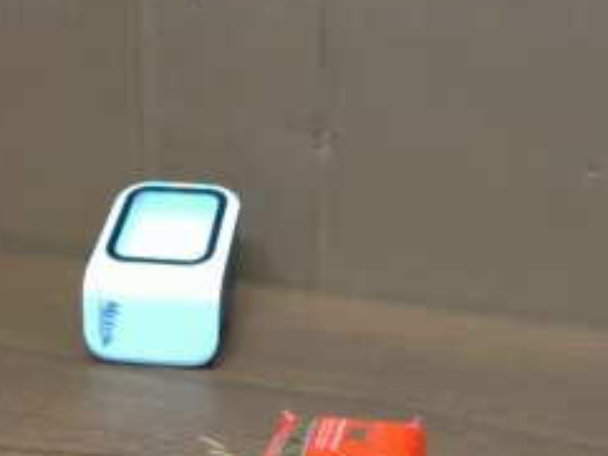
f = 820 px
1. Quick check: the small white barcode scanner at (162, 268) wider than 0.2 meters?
No
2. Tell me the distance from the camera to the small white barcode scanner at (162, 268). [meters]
0.53
